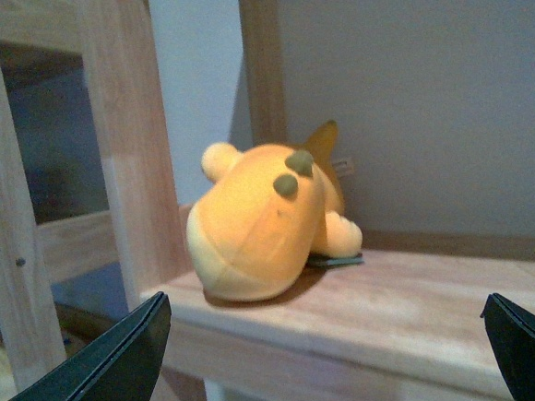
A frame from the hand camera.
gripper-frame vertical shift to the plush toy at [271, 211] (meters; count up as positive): -0.055
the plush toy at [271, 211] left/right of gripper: left
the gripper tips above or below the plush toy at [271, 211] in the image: below
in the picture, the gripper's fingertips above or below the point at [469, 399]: above
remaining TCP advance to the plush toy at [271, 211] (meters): 0.160
